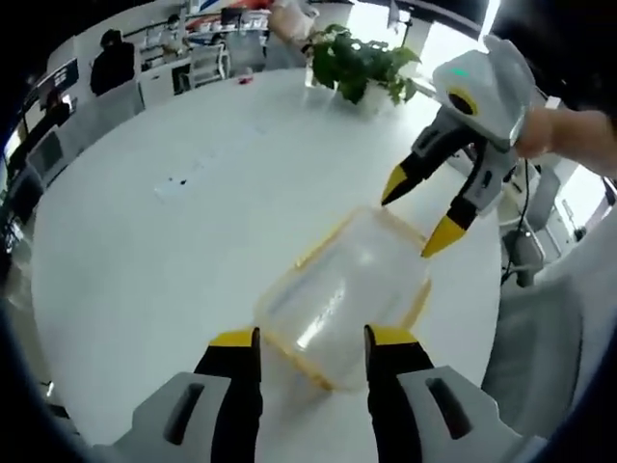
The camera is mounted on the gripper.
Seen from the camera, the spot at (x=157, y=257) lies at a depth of 0.210 meters.
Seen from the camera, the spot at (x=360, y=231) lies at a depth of 0.287 meters.
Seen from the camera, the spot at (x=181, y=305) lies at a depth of 0.186 meters.
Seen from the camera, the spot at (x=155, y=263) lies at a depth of 0.204 meters.
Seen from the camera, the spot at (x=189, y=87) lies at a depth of 1.771 meters.
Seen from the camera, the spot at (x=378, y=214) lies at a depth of 0.313 meters.
